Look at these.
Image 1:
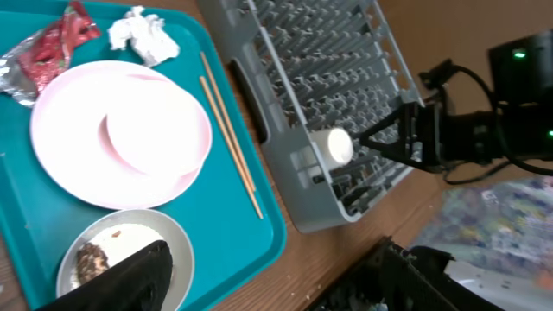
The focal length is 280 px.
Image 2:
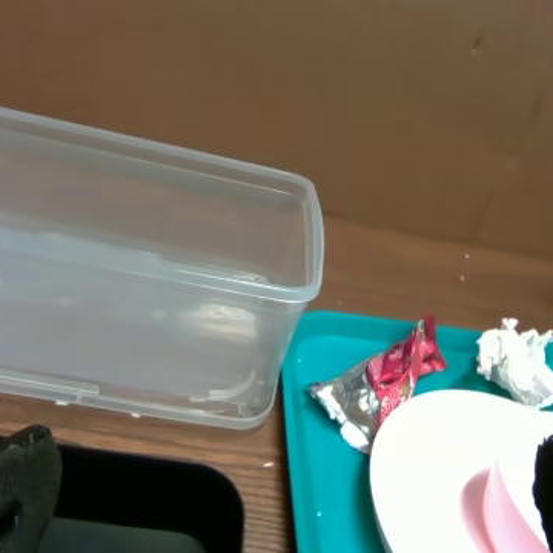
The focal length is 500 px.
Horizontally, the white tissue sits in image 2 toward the right.
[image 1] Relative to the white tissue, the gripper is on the right.
